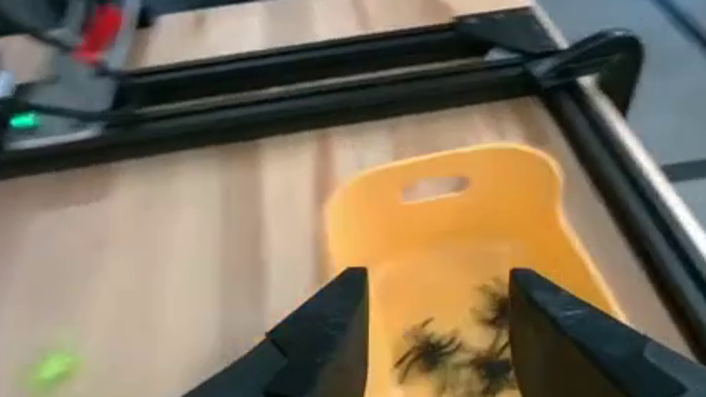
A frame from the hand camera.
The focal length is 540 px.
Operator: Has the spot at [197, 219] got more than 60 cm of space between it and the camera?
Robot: No.
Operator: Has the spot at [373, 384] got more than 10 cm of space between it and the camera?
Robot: Yes.
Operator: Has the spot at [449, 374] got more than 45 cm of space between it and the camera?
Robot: No.
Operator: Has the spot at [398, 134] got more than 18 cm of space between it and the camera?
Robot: Yes.
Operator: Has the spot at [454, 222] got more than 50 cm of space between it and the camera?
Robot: No.
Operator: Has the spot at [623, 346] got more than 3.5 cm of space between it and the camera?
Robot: Yes.
